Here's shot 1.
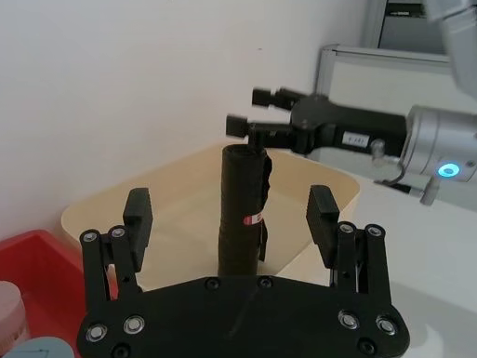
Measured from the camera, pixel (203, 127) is 23 inches away.
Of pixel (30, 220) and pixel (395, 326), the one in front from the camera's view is pixel (395, 326).
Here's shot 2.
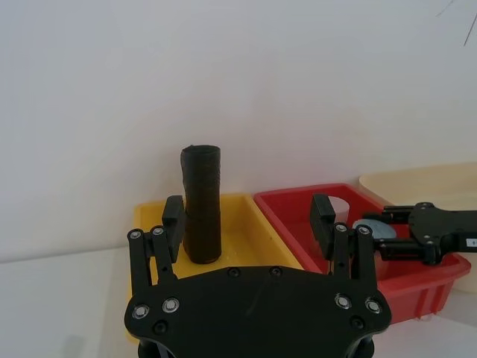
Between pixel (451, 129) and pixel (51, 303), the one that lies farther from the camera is pixel (451, 129).
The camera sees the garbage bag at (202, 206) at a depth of 16 inches.
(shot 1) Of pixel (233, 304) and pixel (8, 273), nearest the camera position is pixel (233, 304).
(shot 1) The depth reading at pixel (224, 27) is 21 inches.
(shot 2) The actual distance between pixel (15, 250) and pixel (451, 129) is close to 32 inches.
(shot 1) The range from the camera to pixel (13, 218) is 15 inches.
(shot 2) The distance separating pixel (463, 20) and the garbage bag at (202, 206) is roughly 21 inches.
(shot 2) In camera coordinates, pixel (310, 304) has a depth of 4 inches.
